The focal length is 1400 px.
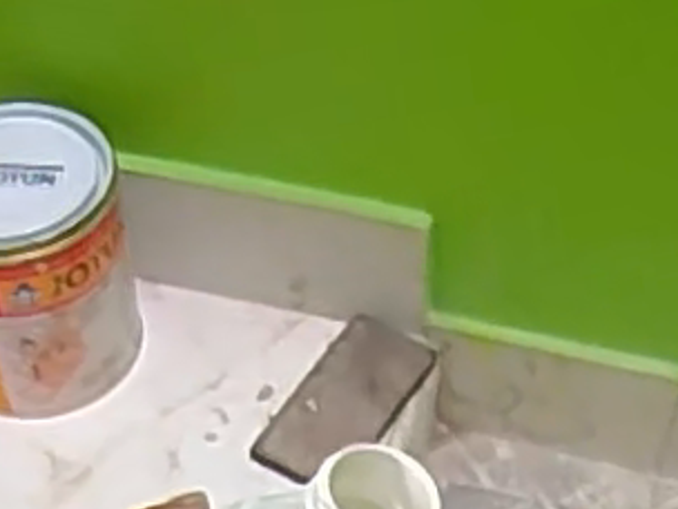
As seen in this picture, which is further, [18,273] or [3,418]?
[3,418]

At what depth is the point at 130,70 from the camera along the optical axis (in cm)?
80.7

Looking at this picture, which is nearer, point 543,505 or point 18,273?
point 18,273

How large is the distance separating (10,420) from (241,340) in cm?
13.8

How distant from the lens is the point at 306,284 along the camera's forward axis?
827 millimetres

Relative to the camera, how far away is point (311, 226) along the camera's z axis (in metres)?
0.814

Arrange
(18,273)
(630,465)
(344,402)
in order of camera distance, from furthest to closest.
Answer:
(630,465) > (344,402) > (18,273)

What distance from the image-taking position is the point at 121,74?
2.644 ft

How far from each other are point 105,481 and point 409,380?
175 mm

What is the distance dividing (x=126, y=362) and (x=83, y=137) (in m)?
0.138

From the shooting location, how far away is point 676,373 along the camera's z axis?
0.794m

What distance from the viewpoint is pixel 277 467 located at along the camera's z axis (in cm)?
75.3

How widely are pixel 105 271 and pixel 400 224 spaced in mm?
160

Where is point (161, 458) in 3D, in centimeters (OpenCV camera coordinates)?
(-9.4, 10.9, 76.4)

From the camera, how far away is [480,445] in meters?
0.866

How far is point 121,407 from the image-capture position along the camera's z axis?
0.793 meters

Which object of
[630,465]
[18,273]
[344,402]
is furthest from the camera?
[630,465]

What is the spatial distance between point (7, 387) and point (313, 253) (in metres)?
0.185

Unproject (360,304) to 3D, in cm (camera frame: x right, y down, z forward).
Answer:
(1.3, 2.9, 82.2)

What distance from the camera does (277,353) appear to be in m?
0.819

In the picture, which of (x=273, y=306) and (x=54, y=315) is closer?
(x=54, y=315)

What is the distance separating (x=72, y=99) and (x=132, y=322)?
0.428 ft

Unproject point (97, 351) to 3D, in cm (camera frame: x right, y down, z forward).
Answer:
(-13.0, 5.2, 76.8)
